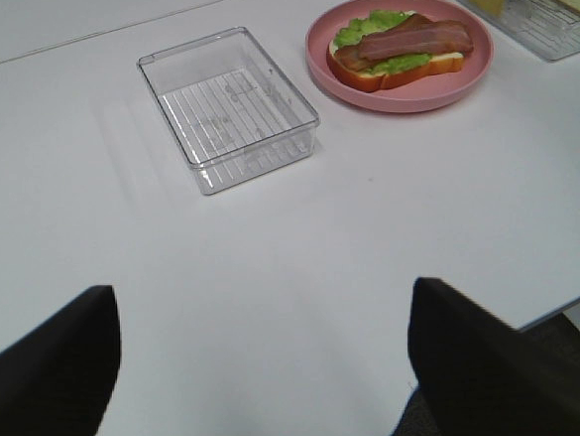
fingertip-to-plate near (402, 98) lateral offset (centimetres; use signs: + is right): +15.2
